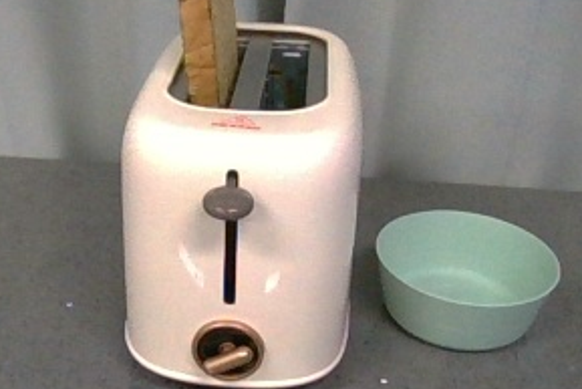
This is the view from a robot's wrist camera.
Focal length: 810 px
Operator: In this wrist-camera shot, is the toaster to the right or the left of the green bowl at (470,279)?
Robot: Left
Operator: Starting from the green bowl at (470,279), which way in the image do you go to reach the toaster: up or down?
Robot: Up
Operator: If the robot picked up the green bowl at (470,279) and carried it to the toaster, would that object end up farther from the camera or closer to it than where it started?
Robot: Closer
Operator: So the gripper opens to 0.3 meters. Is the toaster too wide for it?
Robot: No
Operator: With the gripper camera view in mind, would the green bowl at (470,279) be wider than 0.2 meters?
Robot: No
